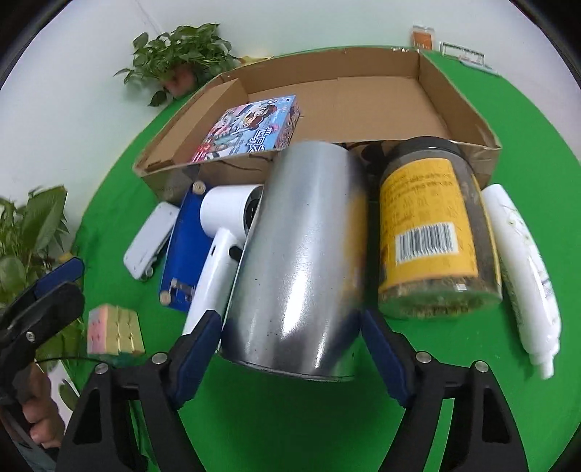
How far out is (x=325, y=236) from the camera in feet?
0.371

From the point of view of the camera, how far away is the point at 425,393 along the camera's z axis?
5.2cm

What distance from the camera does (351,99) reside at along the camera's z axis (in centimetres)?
27.8

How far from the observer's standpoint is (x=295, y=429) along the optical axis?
0.393 ft

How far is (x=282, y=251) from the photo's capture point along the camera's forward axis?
111mm

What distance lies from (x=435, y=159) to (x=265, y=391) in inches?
7.57

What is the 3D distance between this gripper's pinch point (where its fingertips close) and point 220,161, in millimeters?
137

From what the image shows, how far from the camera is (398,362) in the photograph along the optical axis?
6.9 centimetres

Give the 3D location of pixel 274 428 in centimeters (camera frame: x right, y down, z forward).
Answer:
(-0.9, 12.9, 12.3)

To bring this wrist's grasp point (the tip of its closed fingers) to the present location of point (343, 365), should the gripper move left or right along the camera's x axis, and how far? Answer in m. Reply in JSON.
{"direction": "right", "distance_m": 0.026}

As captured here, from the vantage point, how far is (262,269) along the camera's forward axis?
0.366ft

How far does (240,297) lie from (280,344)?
3.3 cm

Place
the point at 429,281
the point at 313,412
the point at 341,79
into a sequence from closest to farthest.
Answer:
the point at 429,281, the point at 313,412, the point at 341,79

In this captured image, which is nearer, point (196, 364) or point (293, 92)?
point (196, 364)

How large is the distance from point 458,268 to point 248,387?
15.7 cm

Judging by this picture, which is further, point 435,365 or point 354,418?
point 354,418

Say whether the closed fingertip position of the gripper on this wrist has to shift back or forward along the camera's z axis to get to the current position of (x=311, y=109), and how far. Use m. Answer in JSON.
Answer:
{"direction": "forward", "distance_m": 0.159}

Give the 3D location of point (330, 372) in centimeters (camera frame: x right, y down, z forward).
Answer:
(2.0, 5.7, 9.1)

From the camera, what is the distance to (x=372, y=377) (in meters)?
0.127

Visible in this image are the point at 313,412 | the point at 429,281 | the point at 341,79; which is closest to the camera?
the point at 429,281

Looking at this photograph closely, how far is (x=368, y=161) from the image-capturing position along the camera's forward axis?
0.151m

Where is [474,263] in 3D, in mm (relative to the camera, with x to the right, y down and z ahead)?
(87, 6, 76)

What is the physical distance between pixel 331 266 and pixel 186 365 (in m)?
0.079

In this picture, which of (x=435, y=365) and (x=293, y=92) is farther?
(x=293, y=92)

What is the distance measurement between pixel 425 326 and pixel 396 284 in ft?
0.218

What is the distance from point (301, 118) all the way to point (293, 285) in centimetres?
27.5

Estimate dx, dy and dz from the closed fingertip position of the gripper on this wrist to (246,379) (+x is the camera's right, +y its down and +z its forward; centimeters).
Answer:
(-3.2, 6.2, 1.8)
